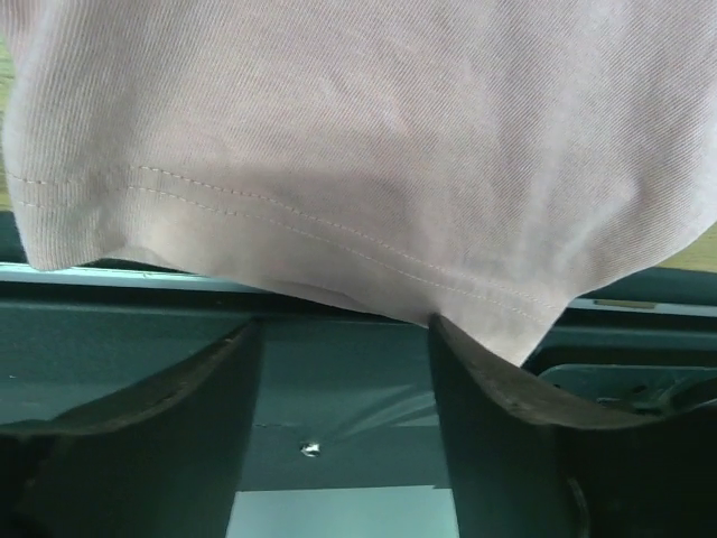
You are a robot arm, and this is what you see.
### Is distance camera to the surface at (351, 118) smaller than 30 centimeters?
Yes

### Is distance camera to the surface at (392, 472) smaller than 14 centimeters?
No

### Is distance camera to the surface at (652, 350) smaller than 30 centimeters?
Yes

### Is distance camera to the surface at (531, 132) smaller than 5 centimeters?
No

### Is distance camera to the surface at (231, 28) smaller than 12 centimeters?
Yes

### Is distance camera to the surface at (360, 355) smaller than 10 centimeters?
No

